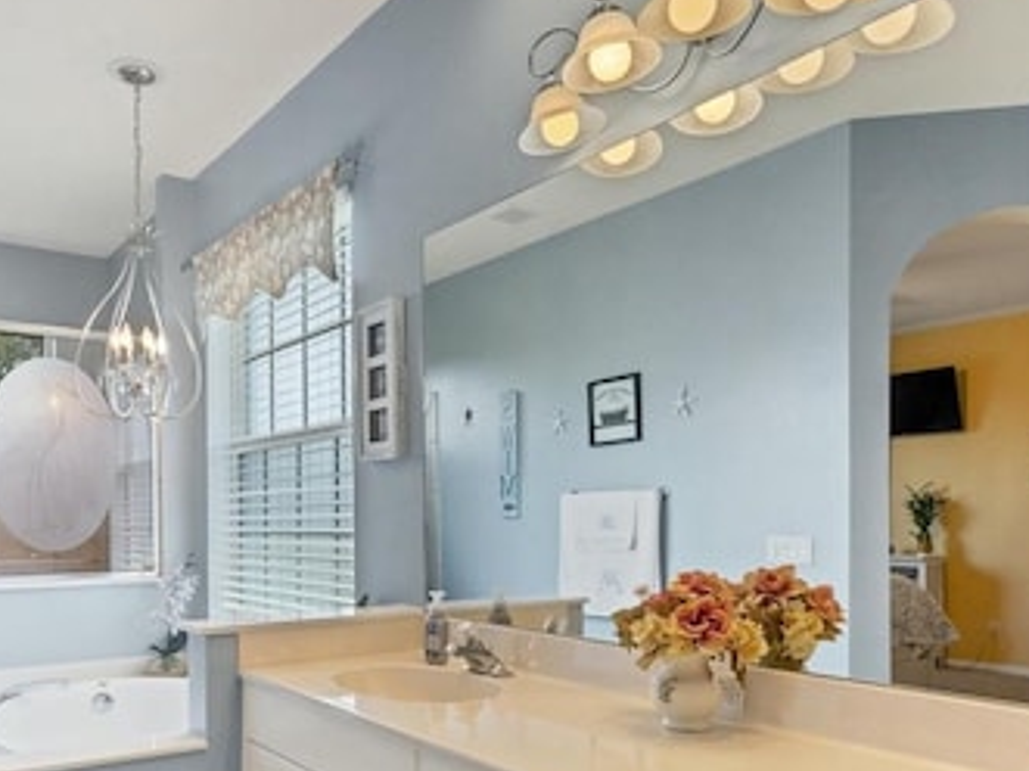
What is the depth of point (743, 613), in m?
1.512
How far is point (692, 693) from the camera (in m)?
1.510
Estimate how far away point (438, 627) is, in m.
2.262
